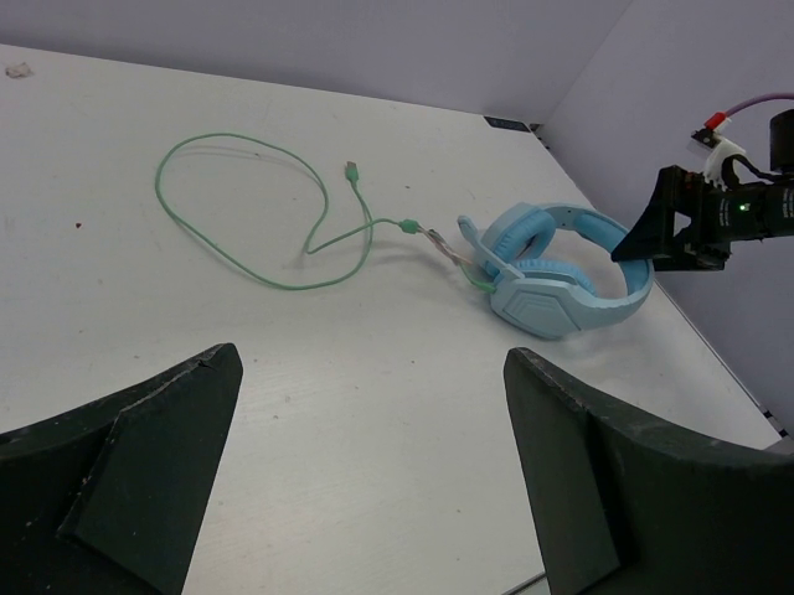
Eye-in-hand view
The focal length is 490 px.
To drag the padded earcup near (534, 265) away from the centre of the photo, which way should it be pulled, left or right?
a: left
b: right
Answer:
b
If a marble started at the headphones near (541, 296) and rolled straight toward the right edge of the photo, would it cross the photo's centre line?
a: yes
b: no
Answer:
b
